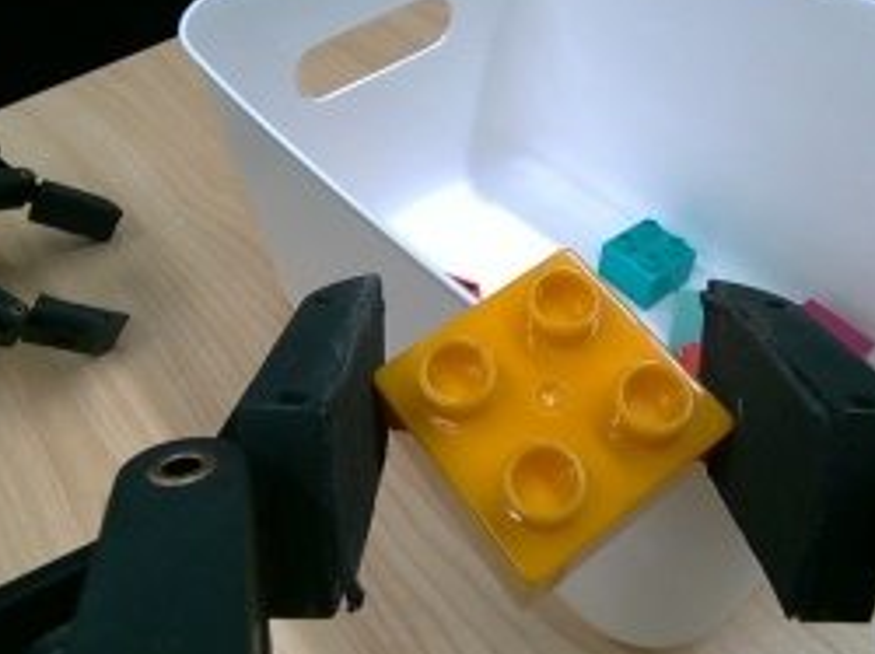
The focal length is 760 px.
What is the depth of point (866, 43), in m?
0.255
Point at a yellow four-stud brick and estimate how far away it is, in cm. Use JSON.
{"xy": [547, 407], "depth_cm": 9.5}
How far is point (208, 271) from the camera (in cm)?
39.3
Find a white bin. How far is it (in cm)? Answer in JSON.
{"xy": [862, 106], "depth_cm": 26.8}
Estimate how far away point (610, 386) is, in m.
0.095
